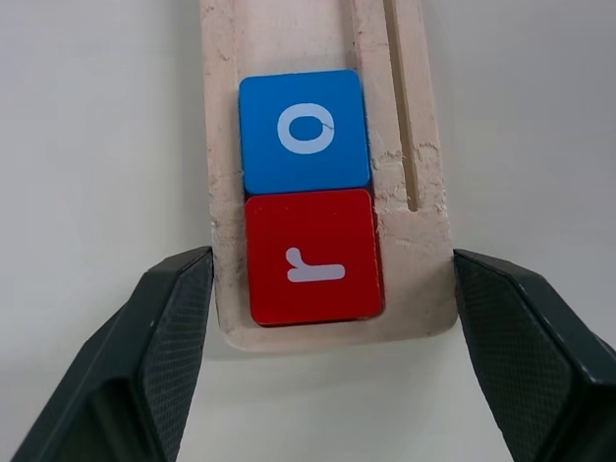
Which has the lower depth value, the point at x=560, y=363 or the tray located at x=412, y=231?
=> The point at x=560, y=363.
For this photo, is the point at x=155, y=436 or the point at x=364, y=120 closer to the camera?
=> The point at x=155, y=436.
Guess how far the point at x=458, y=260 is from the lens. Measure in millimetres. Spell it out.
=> Ninety-five millimetres.
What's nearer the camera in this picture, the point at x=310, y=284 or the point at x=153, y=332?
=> The point at x=153, y=332.
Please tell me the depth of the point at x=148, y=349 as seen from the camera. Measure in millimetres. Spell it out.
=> Sixty-one millimetres.
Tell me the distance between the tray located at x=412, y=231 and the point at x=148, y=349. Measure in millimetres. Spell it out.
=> Sixty-six millimetres.
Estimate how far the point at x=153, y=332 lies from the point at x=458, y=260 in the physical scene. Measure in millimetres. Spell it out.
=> Seventy-one millimetres.
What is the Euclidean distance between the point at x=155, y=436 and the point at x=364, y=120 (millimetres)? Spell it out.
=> Eighty-four millimetres.
